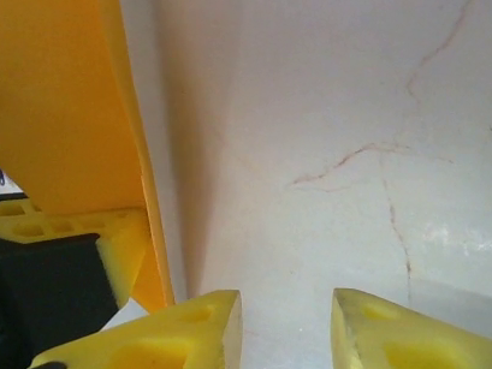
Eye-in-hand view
- how much sideways and how much vertical for the gripper to target the paper at pixel (18,84)
Options: left by 3.6 in, then up by 0.7 in | right by 3.6 in, then up by 0.7 in
- left by 3.6 in, then up by 0.7 in
- Give me the range from the camera to the paper at pixel (18,84).
Options: 6.4 in | 3.2 in
- 6.4 in
